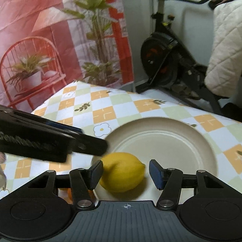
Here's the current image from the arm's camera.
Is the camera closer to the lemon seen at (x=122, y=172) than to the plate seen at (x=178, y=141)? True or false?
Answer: True
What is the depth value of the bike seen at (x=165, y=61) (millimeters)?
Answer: 996 millimeters, roughly.
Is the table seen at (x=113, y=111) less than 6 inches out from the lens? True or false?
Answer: False
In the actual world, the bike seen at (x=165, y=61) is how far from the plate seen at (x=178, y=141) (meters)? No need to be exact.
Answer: Somewhere around 0.95 meters.
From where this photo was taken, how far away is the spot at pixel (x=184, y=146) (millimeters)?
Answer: Its depth is about 222 millimeters.
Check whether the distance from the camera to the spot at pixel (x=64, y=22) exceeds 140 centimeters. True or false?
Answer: False
